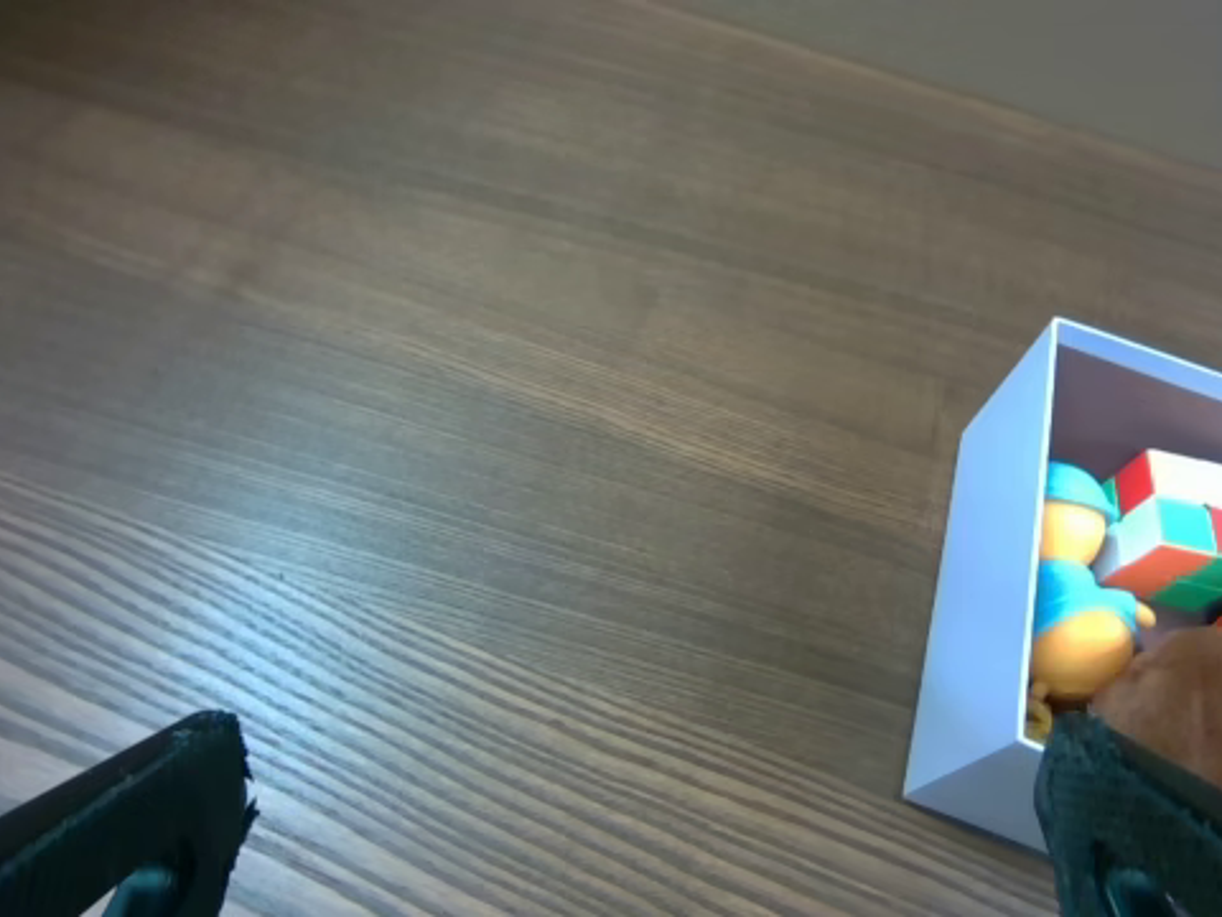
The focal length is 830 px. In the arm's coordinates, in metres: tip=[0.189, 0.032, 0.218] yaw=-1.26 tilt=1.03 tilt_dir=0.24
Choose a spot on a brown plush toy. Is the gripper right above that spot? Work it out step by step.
Brown plush toy: pixel (1220, 701)
Spot straight below the gripper: (565, 909)
Gap right in the picture ≈ 0.225 m
Gap up in the picture ≈ 0.063 m
Picture right, in the arm's axes = (cos(yaw), sin(yaw)) = (cos(-1.26), sin(-1.26)) = (0.306, -0.952)
Picture up, in the arm's axes = (-sin(yaw), cos(yaw)) = (0.952, 0.306)
Move = gap right * picture right + gap up * picture up = 0.225 * (0.306, -0.952) + 0.063 * (0.952, 0.306) = (0.129, -0.195) m
Goal = tip + move = (0.189, 0.032) + (0.129, -0.195) = (0.318, -0.163) m
Distance to move = sqrt(0.129^2 + (-0.195)^2) = 0.234 m
Lined up (within 0.02 m)? 0.234 >= 0.02, so no
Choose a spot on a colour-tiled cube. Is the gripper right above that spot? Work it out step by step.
Colour-tiled cube: pixel (1187, 543)
Spot straight below the gripper: (565, 909)
Gap right in the picture ≈ 0.252 m
Gap up in the picture ≈ 0.136 m
Picture right, in the arm's axes = (cos(yaw), sin(yaw)) = (cos(-1.26), sin(-1.26)) = (0.306, -0.952)
Picture up, in the arm's axes = (-sin(yaw), cos(yaw)) = (0.952, 0.306)
Move = gap right * picture right + gap up * picture up = 0.252 * (0.306, -0.952) + 0.136 * (0.952, 0.306) = (0.207, -0.198) m
Goal = tip + move = (0.189, 0.032) + (0.207, -0.198) = (0.396, -0.166) m
Distance to move = sqrt(0.207^2 + (-0.198)^2) = 0.286 m
Lined up (within 0.02 m)? 0.286 >= 0.02, so no
